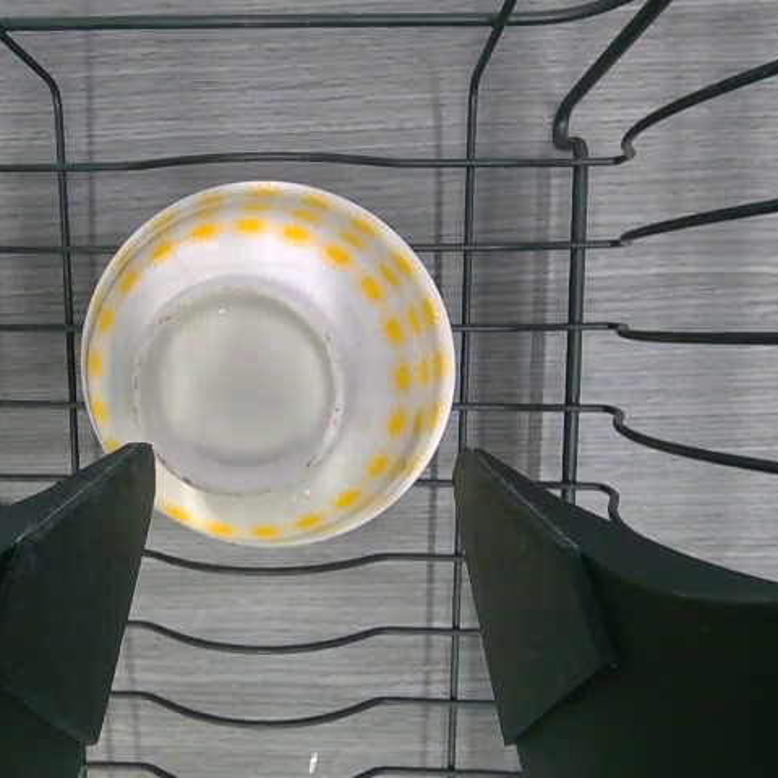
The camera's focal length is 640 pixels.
Question: The white bowl at (268, 339) stays where it is. Does the rack at (571, 153) need to be moved left or right to reach it?
Answer: left

Question: Going by the picture alone, is the rack at (571, 153) up or down from the white bowl at (268, 339)? One word.
Answer: up

Question: Is the measured width of the white bowl at (268, 339) below 3 inches?
Answer: nope

